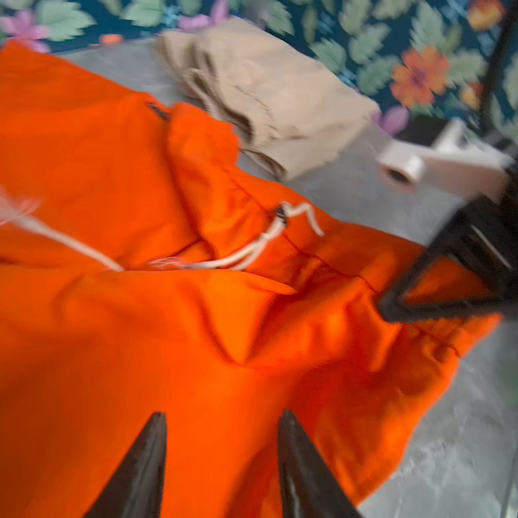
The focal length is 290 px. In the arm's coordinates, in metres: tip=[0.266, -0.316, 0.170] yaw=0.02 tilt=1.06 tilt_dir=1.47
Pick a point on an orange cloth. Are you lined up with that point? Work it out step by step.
Orange cloth: pixel (3, 371)
Where the gripper would land, going straight down: (178, 451)
Error right in the picture ≈ -0.131 m
Error up in the picture ≈ 0.047 m
Picture right, in the arm's axes = (cos(yaw), sin(yaw)) = (cos(0.02), sin(0.02)) = (1.000, 0.020)
Picture up, in the arm's axes = (-sin(yaw), cos(yaw)) = (-0.020, 1.000)
Move = error right · picture right + error up · picture up = -0.131 · (1.000, 0.020) + 0.047 · (-0.020, 1.000) = (-0.132, 0.044) m
Goal = tip + move = (0.266, -0.316) + (-0.132, 0.044) = (0.134, -0.272) m
Distance to move = √((-0.132)² + 0.044²) = 0.139 m
Lined up (within 0.02 m)? 0.139 ≥ 0.02, so no
